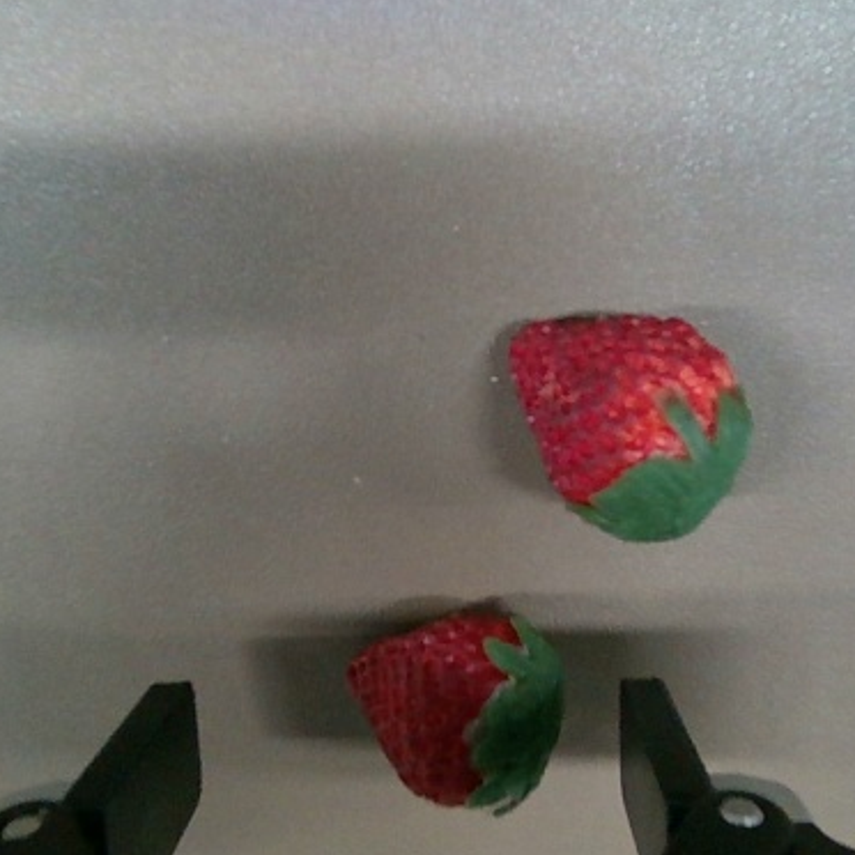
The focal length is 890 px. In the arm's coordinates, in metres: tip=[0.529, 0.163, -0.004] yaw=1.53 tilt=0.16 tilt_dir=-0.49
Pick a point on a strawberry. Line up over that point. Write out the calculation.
Strawberry: at (463, 704)
Spot straight below the gripper: (409, 713)
Error right in the picture ≈ 0.012 m
Error up in the picture ≈ 0.018 m
Picture right, in the arm's axes = (cos(yaw), sin(yaw)) = (cos(1.53), sin(1.53)) = (0.041, 0.999)
Picture up, in the arm's axes = (-sin(yaw), cos(yaw)) = (-0.999, 0.041)
Move = error right × picture right + error up × picture up = 0.012 × (0.041, 0.999) + 0.018 × (-0.999, 0.041) = (-0.017, 0.013) m
Goal = tip + move = (0.529, 0.163) + (-0.017, 0.013) = (0.512, 0.176) m
Length of the move = √((-0.017)² + 0.013²) = 0.021 m
Lined up before moving (within 0.02 m)? 0.021 ≥ 0.02, so no
